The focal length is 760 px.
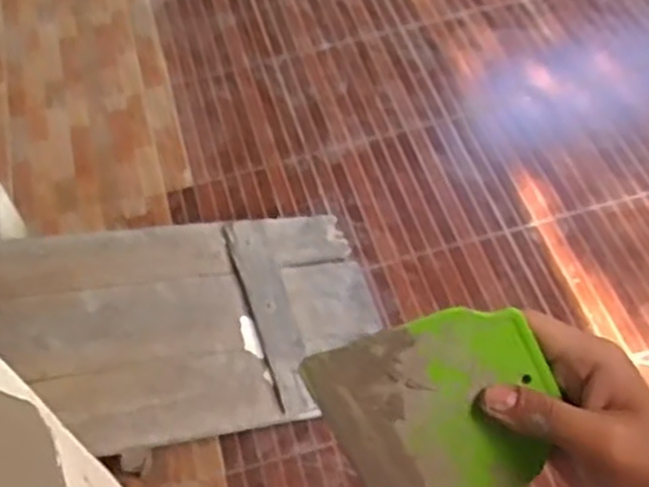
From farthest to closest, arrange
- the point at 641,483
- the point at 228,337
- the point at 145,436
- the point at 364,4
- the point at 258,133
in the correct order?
the point at 364,4
the point at 258,133
the point at 228,337
the point at 145,436
the point at 641,483

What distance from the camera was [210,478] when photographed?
1.51 meters

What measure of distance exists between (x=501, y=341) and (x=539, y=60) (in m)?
2.10

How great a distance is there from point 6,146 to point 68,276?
64.9 centimetres

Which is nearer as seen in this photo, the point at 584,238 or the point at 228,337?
the point at 228,337

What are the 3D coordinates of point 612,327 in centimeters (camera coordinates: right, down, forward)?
(65.7, 19.2, 174.8)

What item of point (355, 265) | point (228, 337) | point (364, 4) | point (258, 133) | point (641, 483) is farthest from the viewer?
point (364, 4)

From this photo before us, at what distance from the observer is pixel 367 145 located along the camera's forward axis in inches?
81.05

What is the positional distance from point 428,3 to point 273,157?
30.35 inches

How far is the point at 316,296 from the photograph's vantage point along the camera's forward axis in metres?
1.71

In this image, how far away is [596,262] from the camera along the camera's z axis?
183.8 cm

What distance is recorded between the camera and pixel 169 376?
59.63 inches

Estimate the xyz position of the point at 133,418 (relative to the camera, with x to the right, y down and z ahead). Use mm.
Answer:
(-365, 333, 1432)

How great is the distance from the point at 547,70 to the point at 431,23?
0.38m

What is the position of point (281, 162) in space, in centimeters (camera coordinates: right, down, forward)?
(-11.5, -21.6, 205.1)

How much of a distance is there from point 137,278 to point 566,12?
1.63 metres

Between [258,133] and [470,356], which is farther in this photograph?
[258,133]

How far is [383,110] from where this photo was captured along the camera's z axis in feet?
6.99

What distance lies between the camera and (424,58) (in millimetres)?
2287

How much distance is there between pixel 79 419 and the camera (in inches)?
54.91

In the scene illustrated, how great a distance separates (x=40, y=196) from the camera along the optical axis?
2.00 meters

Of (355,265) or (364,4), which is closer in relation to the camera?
(355,265)

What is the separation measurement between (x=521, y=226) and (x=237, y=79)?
0.91 metres
